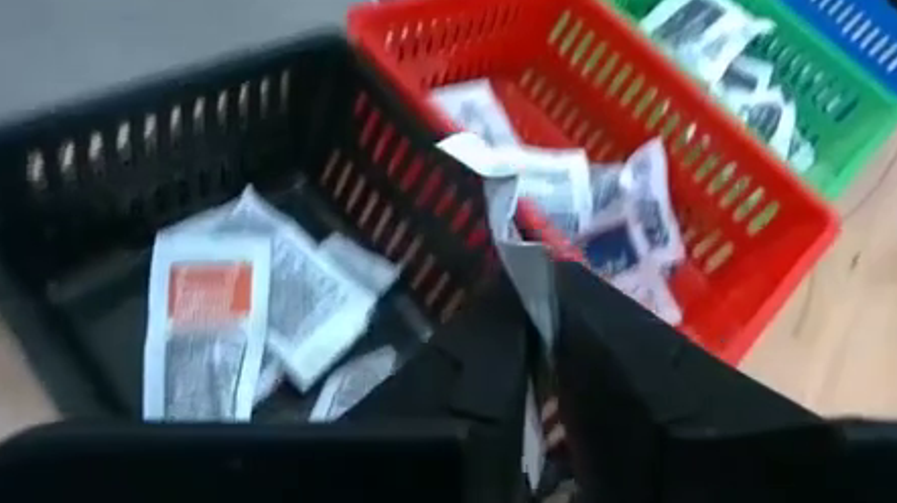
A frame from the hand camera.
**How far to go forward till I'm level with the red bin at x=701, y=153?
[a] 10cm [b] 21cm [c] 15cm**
[c]

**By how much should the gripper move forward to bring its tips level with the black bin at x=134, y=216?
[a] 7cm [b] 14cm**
[a]

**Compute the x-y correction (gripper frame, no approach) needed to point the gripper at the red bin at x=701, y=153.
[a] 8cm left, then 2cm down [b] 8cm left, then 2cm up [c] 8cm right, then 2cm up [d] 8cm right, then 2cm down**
[d]

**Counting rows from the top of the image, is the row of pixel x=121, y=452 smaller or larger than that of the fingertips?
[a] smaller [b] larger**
[b]

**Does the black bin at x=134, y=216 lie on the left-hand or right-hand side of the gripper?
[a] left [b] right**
[a]

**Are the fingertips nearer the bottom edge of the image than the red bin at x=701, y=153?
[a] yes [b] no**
[a]

